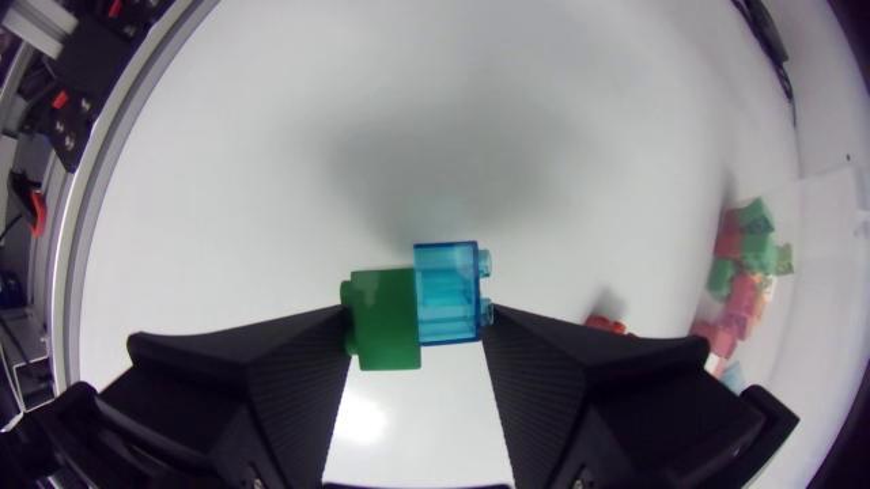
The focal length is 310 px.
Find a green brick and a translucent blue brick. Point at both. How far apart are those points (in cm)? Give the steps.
Green brick: at (378, 298), depth ≈ 10.6 cm
Translucent blue brick: at (451, 265), depth ≈ 10.9 cm
Offset across the image ≈ 2.8 cm
Depth offset = 10.9 - 10.6 = 0.3 cm
Distance = √(offset across the image² + depth offset²) = √(2.8² + 0.3²) = 2.8 cm
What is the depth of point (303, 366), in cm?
7.2
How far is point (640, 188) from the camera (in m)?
0.181
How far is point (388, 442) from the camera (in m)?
0.157
